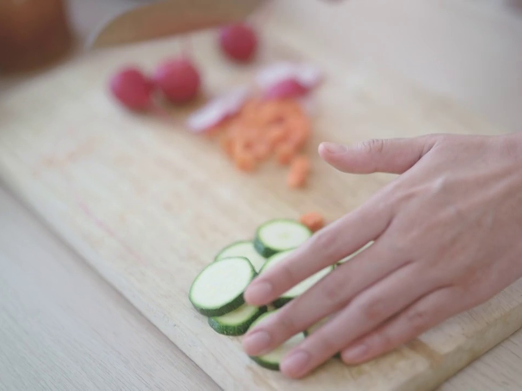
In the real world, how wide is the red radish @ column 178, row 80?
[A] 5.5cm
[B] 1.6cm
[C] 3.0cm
[C] 3.0cm
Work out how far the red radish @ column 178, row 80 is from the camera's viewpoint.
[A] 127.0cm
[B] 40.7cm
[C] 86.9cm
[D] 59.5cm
[D] 59.5cm
